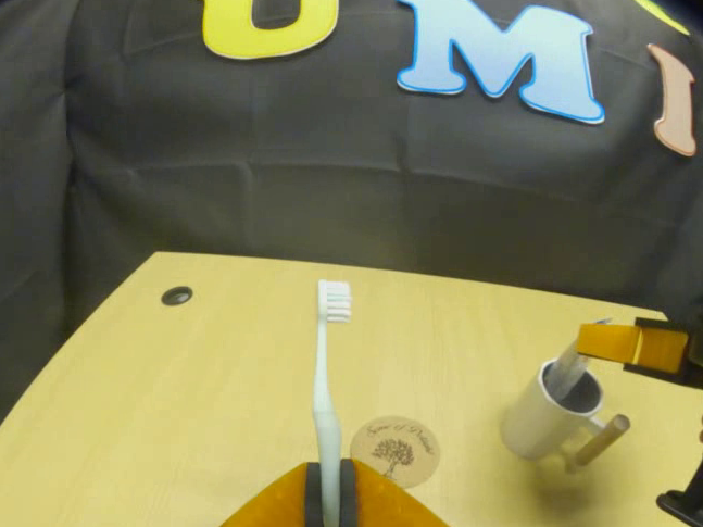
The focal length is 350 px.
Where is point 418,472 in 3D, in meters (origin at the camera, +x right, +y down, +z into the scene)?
(0.082, 0.263, 0.321)

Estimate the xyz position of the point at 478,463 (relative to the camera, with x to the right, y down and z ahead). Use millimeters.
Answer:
(161, 263, 333)

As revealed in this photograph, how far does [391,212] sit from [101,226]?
844mm

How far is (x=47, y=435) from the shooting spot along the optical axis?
0.961 ft

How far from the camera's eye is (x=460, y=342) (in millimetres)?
547

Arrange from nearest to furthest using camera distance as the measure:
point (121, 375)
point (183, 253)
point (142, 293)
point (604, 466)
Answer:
point (604, 466), point (121, 375), point (142, 293), point (183, 253)

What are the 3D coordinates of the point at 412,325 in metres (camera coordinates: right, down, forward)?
(0.106, 0.119, 0.585)

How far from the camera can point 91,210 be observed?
0.84 metres

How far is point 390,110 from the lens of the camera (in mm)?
661

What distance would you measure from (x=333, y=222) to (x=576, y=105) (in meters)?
0.66

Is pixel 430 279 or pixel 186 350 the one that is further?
pixel 430 279

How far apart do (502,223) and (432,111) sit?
31.0cm

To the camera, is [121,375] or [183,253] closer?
[121,375]

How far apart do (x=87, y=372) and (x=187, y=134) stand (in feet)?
2.07

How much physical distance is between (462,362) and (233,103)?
0.76 m

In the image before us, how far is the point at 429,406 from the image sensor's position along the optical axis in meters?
0.42

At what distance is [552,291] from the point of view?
0.76 metres

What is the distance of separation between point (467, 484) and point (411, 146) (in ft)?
2.23

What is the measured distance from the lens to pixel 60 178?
2.338 ft

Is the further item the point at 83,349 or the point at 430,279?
the point at 430,279

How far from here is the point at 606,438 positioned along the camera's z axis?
0.911 ft

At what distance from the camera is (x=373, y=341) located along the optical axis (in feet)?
1.78

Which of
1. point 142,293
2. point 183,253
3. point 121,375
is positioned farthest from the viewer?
point 183,253
